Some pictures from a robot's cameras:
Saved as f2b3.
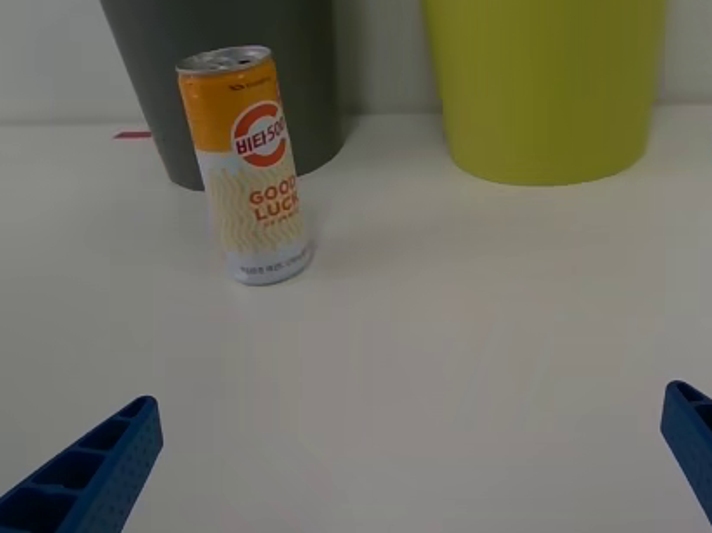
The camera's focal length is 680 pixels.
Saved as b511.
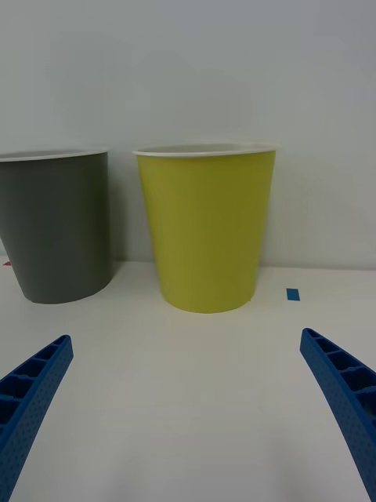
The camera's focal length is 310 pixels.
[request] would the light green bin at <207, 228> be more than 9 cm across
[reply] Yep.
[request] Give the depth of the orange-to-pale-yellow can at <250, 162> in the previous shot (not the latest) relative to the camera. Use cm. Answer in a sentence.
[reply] The orange-to-pale-yellow can at <250, 162> in the previous shot (not the latest) is at a depth of 37.3 cm.
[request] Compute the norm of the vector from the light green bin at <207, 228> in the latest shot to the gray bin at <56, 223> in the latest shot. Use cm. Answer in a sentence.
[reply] The distance separating the light green bin at <207, 228> in the latest shot and the gray bin at <56, 223> in the latest shot is roughly 22.4 cm.
